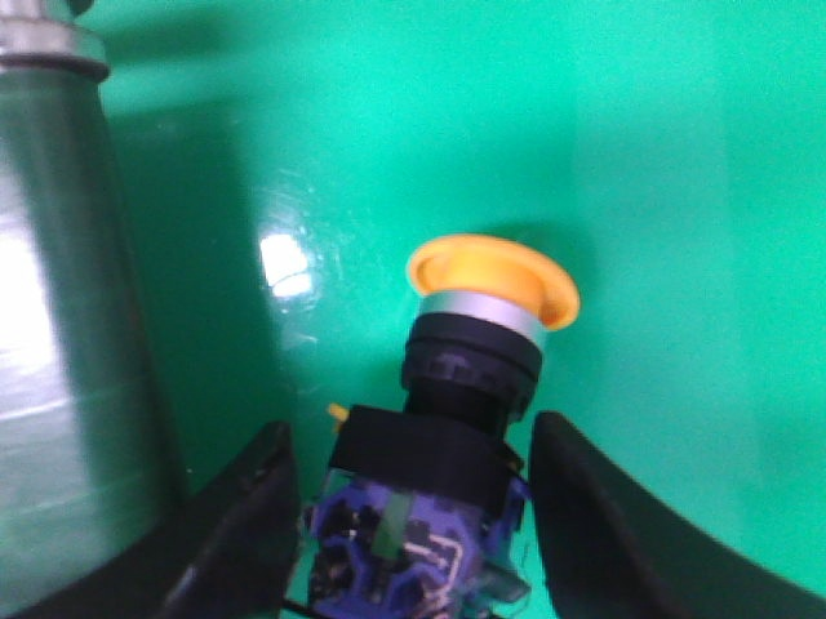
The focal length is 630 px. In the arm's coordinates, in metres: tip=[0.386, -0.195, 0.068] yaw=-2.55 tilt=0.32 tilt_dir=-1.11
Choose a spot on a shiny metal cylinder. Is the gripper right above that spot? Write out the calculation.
Shiny metal cylinder: pixel (65, 324)
Going straight down, the gripper lands at: (425, 469)
Offset right in the image ≈ -0.056 m
Offset up in the image ≈ 0.029 m
Image right, in the arm's axes = (cos(yaw), sin(yaw)) = (cos(-2.55), sin(-2.55)) = (-0.830, -0.558)
Image up, in the arm's axes = (-sin(yaw), cos(yaw)) = (0.558, -0.830)
Move = offset right × image right + offset up × image up = -0.056 × (-0.830, -0.558) + 0.029 × (0.558, -0.830) = (0.063, 0.007) m
Target = tip + move = (0.386, -0.195) + (0.063, 0.007) = (0.449, -0.188) m
Length of the move = √(0.063² + 0.007²) = 0.063 m
Lined up (within 0.02 m)? 0.063 ≥ 0.02, so no
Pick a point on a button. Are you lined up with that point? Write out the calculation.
Button: pixel (471, 374)
Going straight down, the gripper lands at: (425, 469)
Offset right in the image ≈ 0.010 m
Offset up in the image ≈ 0.016 m
Image right, in the arm's axes = (cos(yaw), sin(yaw)) = (cos(-2.55), sin(-2.55)) = (-0.830, -0.558)
Image up, in the arm's axes = (-sin(yaw), cos(yaw)) = (0.558, -0.830)
Move = offset right × image right + offset up × image up = 0.010 × (-0.830, -0.558) + 0.016 × (0.558, -0.830) = (0.001, -0.019) m
Target = tip + move = (0.386, -0.195) + (0.001, -0.019) = (0.387, -0.214) m
Length of the move = √(0.001² + (-0.019)²) = 0.019 m
Lined up (within 0.02 m)? 0.019 < 0.02, so yes
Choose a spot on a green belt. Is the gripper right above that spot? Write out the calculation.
Green belt: pixel (645, 155)
Going straight down, the gripper lands at: (425, 469)
Offset right in the image ≈ 0.065 m
Offset up in the image ≈ 0.066 m
Image right, in the arm's axes = (cos(yaw), sin(yaw)) = (cos(-2.55), sin(-2.55)) = (-0.830, -0.558)
Image up, in the arm's axes = (-sin(yaw), cos(yaw)) = (0.558, -0.830)
Move = offset right × image right + offset up × image up = 0.065 × (-0.830, -0.558) + 0.066 × (0.558, -0.830) = (-0.017, -0.091) m
Target = tip + move = (0.386, -0.195) + (-0.017, -0.091) = (0.369, -0.286) m
Length of the move = √((-0.017)² + (-0.091)²) = 0.093 m
Lined up (within 0.02 m)? 0.093 ≥ 0.02, so no
